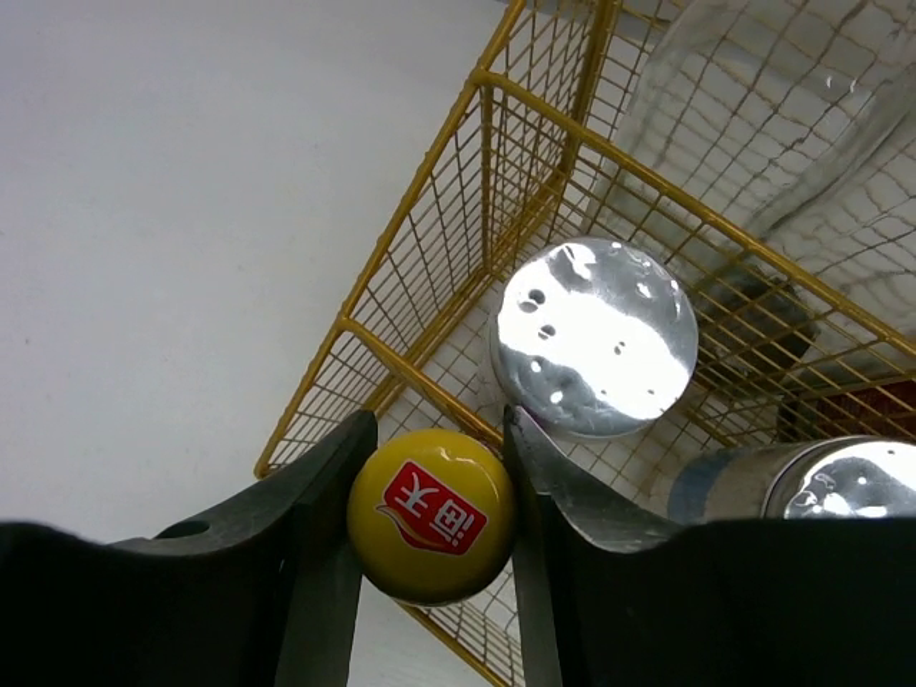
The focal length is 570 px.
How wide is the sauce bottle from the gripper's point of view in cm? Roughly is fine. approx. 3 centimeters
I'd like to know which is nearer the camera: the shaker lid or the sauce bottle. the sauce bottle
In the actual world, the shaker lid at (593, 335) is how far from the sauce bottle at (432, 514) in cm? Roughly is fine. approx. 7 centimeters
